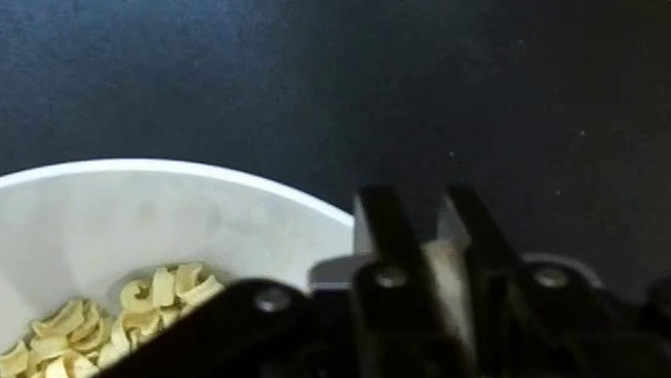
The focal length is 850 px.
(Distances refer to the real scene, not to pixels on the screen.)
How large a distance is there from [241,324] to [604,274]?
1.142 feet

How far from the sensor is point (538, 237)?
1.406 ft

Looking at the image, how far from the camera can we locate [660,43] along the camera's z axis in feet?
1.39

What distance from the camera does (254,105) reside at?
42.1cm

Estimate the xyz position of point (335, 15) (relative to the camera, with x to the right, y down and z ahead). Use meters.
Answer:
(0.000, -0.086, 0.420)

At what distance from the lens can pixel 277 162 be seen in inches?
16.62

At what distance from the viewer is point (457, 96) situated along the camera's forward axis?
0.42 meters

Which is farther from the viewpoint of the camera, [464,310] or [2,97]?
[2,97]

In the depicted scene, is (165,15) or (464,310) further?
(165,15)

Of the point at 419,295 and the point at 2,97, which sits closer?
the point at 419,295

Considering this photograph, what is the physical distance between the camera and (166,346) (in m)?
0.11

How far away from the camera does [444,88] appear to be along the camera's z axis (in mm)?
423

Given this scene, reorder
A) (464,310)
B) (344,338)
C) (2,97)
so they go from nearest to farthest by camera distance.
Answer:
1. (344,338)
2. (464,310)
3. (2,97)

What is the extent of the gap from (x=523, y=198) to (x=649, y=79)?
0.275ft

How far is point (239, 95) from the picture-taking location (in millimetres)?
420

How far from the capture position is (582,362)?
0.337ft

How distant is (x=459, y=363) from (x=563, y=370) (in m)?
0.01

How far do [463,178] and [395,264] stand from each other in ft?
0.98

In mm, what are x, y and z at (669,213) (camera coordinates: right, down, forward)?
(163, 12, 430)

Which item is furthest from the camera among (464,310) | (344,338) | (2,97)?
(2,97)

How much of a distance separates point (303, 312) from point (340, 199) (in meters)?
0.30

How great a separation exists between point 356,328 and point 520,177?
0.32m

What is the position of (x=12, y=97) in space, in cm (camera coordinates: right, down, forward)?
(-16.4, -4.6, 41.7)
